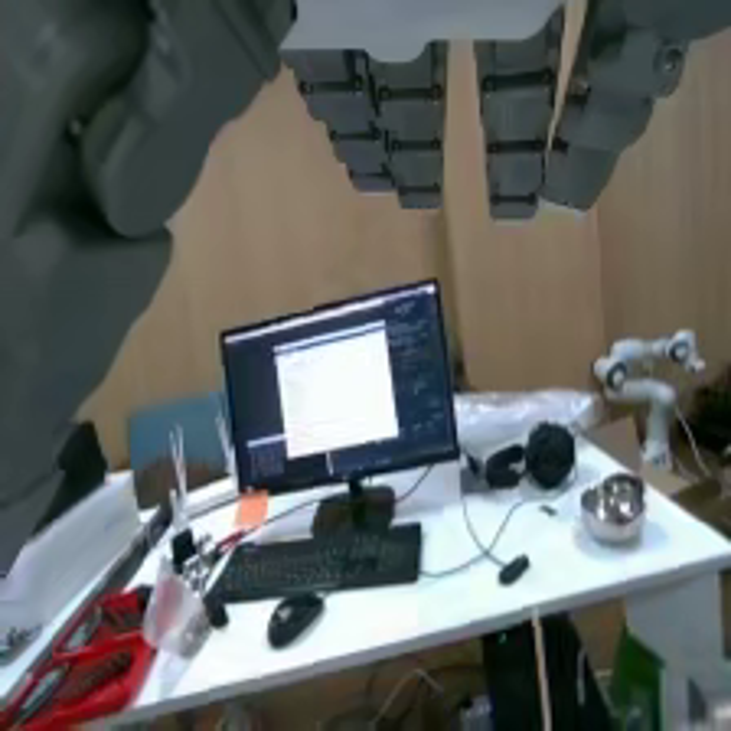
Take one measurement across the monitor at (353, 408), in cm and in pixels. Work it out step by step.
True size ≈ 54.3 cm
Edges: (233, 423), (450, 397)
Size in the image = sqrt((450 - 233)^2 + (423 - 397)^2) = 219 px
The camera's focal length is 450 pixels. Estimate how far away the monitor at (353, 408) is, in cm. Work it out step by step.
Distance = focal length * true size / size in the image = 450 * 54.3 / 219 = 111.6 cm
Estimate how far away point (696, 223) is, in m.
2.813
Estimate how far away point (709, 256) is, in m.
2.825
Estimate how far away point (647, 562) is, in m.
0.761
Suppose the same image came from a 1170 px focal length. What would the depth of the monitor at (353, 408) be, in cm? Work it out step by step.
Distance = focal length * true size / size in the image = 1170 * 54.3 / 219 = 290.1 cm
